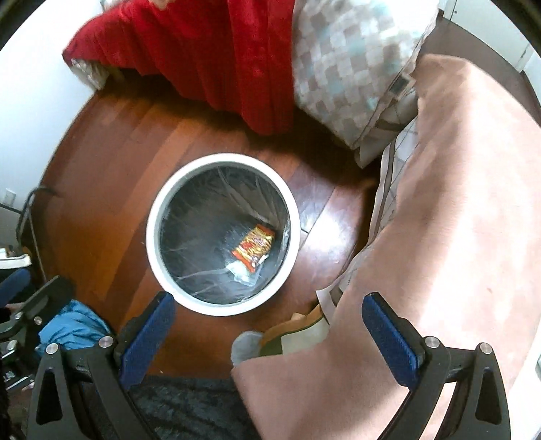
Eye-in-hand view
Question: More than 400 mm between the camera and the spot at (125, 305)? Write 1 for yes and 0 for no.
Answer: 1

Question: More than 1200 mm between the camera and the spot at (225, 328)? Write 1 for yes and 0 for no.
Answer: 0

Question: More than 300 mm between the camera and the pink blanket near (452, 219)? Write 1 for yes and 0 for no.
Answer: 0

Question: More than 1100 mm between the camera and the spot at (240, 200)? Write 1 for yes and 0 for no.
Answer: 0

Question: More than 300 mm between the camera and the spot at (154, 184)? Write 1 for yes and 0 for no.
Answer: 1

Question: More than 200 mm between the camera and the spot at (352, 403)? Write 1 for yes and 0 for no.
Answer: 0

